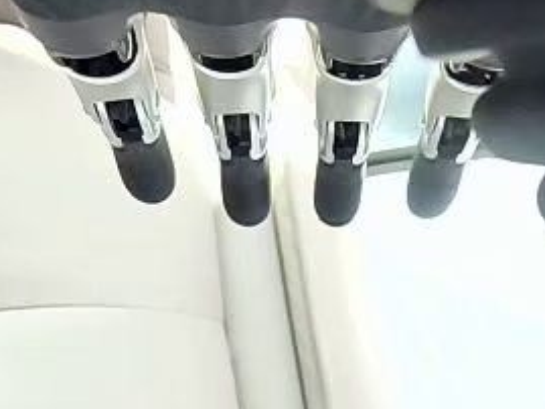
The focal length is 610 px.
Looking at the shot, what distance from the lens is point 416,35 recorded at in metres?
0.069

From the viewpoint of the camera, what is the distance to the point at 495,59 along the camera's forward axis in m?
0.064

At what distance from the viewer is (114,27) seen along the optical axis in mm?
97

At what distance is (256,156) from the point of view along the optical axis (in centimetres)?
17.6

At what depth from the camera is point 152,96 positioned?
15.0 centimetres

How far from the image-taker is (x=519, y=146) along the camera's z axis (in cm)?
6.6

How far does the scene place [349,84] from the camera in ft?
0.476

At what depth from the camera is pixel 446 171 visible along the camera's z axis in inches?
6.19
